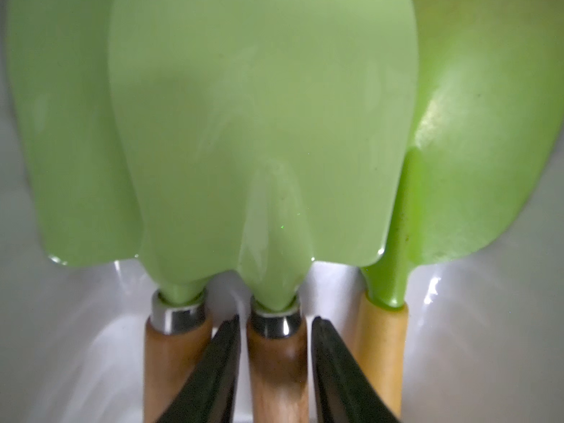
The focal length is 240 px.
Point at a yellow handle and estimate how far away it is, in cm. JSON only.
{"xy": [381, 324], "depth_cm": 8.5}
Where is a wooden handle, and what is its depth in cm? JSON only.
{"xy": [278, 357], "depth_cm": 7.8}
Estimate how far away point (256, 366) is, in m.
0.082
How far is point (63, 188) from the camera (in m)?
0.066
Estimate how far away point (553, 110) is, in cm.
7.3
